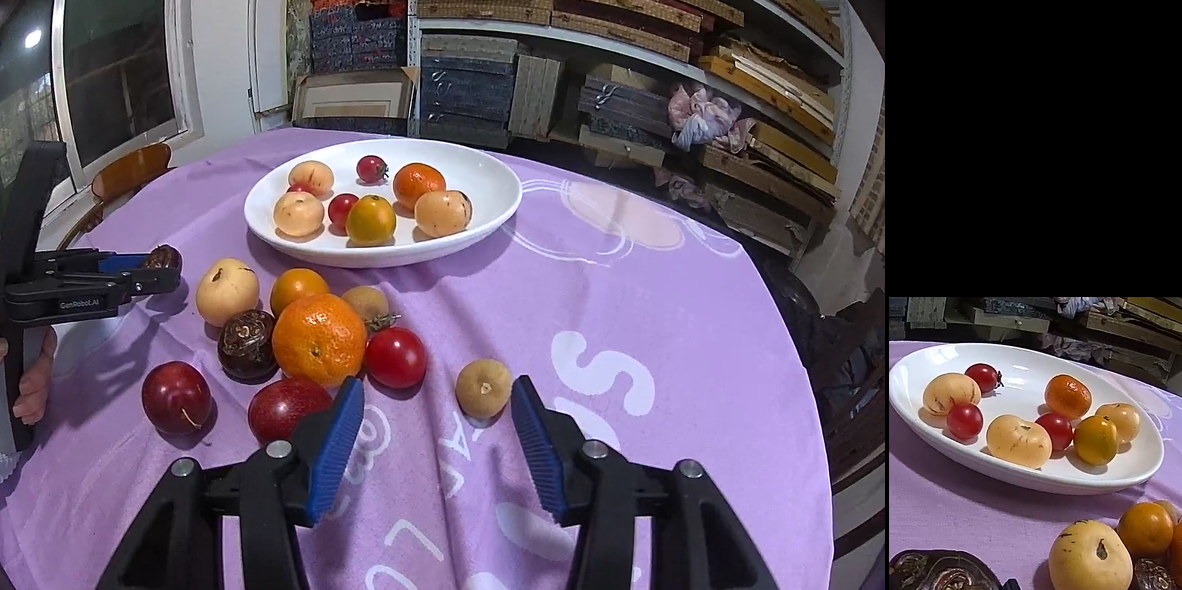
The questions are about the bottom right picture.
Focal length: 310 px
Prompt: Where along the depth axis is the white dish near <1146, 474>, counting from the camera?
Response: approximately 8.3 in

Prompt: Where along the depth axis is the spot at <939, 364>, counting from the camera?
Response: approximately 12.1 in

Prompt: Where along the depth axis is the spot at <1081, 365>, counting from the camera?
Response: approximately 21.0 in

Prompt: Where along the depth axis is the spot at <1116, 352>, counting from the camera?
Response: approximately 57.8 in

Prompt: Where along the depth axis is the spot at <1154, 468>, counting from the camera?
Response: approximately 8.7 in

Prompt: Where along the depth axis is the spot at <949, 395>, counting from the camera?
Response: approximately 8.7 in

